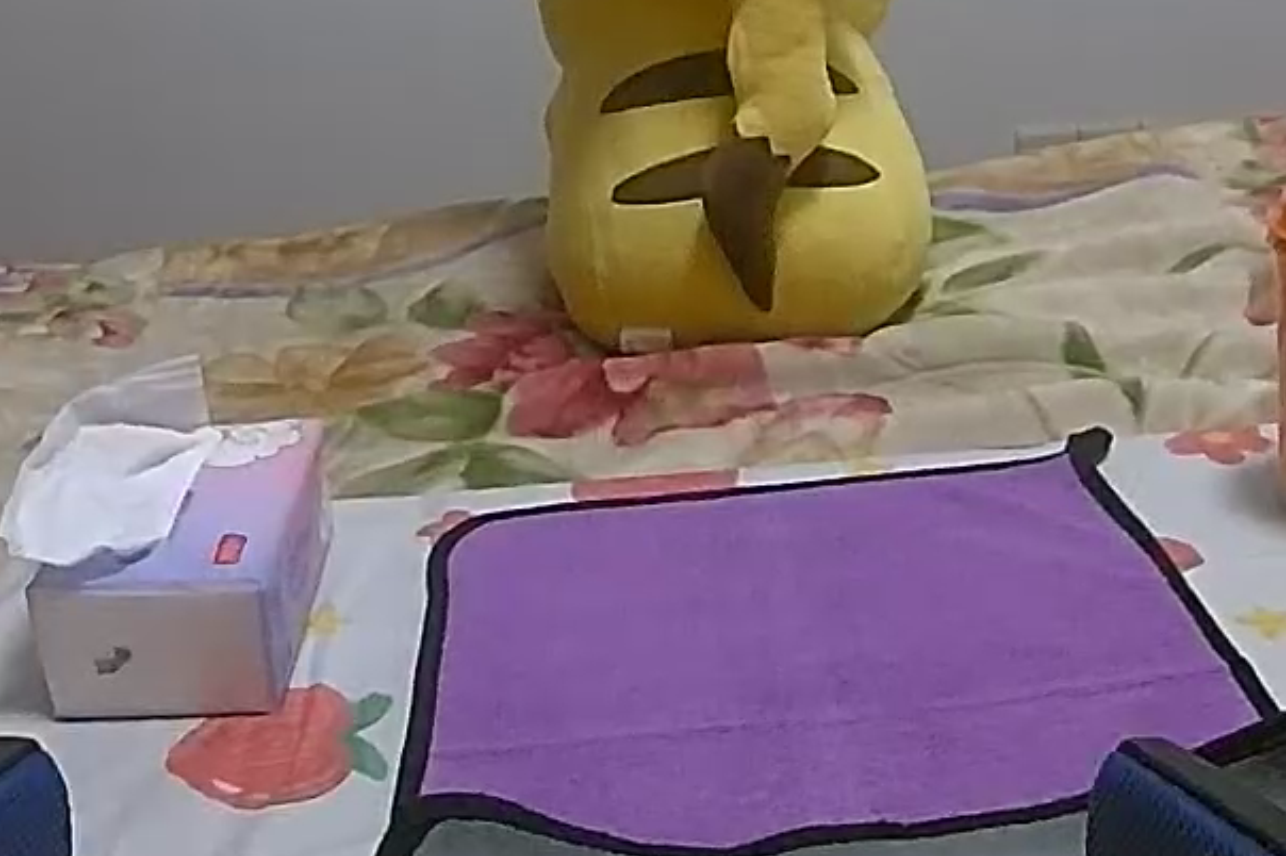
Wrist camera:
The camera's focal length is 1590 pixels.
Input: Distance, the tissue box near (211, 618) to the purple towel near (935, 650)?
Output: 0.261 metres
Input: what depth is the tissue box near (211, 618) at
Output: 0.551 metres
